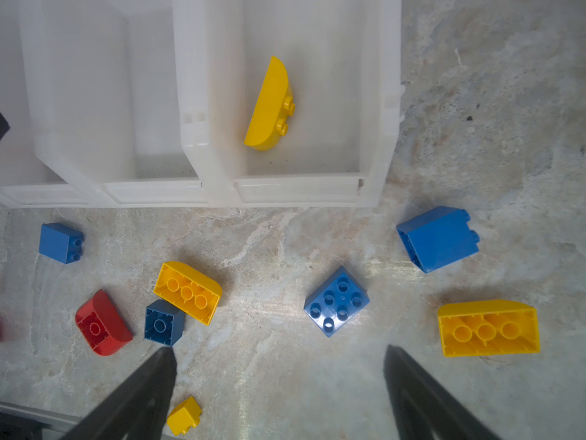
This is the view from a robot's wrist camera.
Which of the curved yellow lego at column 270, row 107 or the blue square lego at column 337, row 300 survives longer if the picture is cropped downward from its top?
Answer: the blue square lego
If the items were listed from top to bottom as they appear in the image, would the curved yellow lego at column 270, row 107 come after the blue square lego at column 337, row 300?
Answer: no
